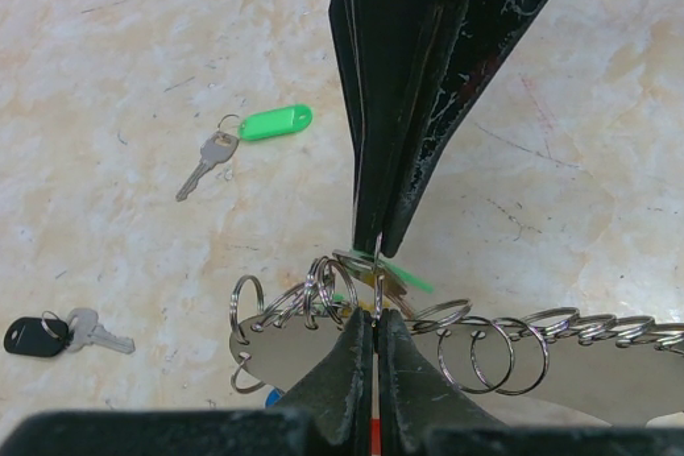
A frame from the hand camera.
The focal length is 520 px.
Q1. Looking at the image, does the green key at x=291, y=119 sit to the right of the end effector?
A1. no

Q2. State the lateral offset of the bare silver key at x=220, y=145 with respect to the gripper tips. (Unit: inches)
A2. left by 4 inches

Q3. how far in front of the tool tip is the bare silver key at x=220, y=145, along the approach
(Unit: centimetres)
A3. around 18 centimetres

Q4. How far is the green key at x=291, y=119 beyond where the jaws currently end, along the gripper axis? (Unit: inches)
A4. around 7 inches

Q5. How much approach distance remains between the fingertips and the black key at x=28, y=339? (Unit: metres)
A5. around 0.07 metres

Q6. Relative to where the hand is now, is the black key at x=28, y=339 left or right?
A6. left

